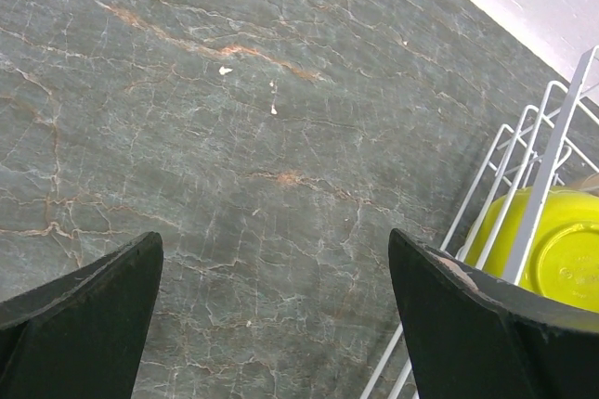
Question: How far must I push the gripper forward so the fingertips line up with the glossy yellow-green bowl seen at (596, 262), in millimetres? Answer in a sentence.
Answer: In the gripper's forward direction, the gap from the tips to the glossy yellow-green bowl seen at (596, 262) measures 30 millimetres.

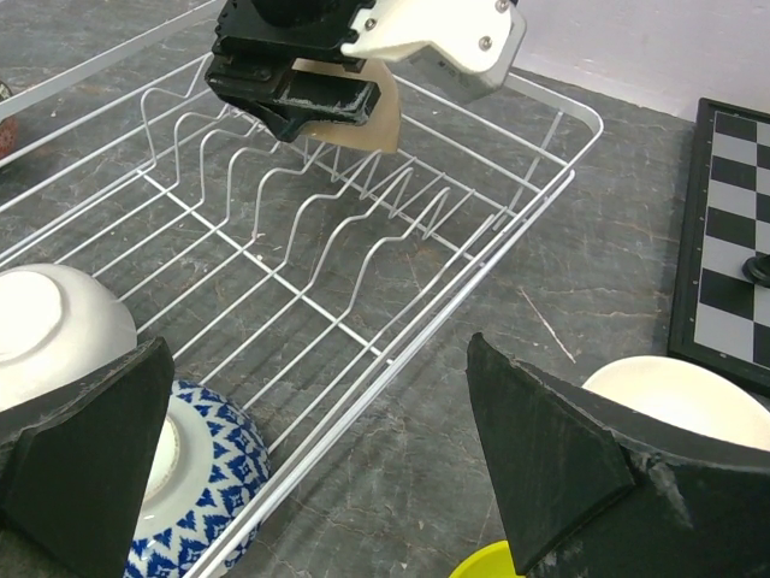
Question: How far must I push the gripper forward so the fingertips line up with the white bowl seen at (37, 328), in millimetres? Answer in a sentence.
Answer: In the gripper's forward direction, the gap from the tips to the white bowl seen at (37, 328) measures 79 millimetres.

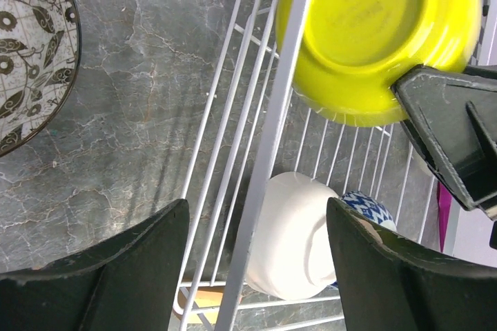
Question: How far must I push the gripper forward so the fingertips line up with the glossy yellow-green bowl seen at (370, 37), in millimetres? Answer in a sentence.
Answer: In the gripper's forward direction, the gap from the tips to the glossy yellow-green bowl seen at (370, 37) measures 58 millimetres.

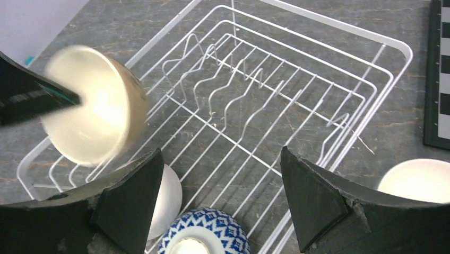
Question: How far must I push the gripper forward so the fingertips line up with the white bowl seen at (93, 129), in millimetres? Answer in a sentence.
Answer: In the gripper's forward direction, the gap from the tips to the white bowl seen at (93, 129) measures 83 millimetres.

